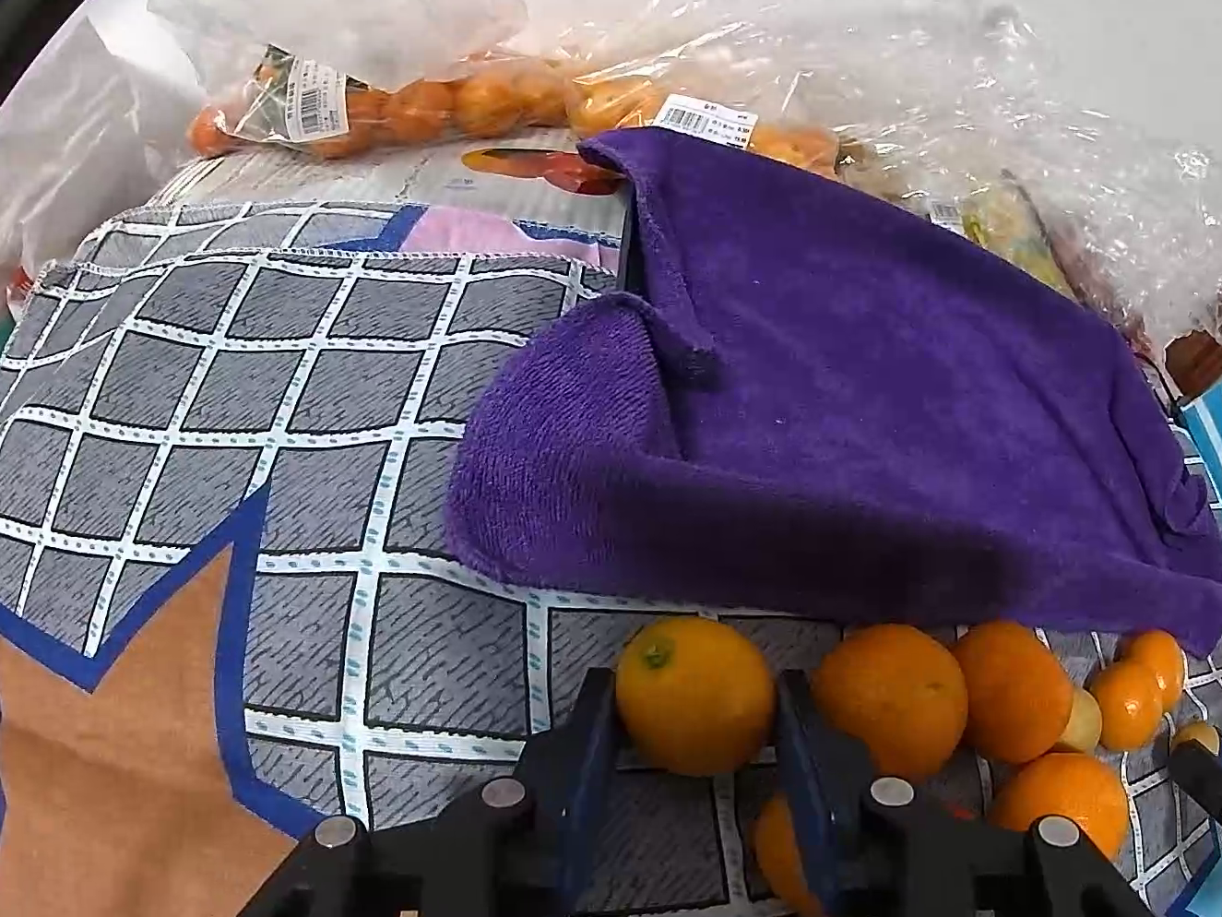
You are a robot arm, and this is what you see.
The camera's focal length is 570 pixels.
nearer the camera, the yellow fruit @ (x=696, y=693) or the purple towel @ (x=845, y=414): yellow fruit
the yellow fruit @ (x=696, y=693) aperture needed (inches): 1.2
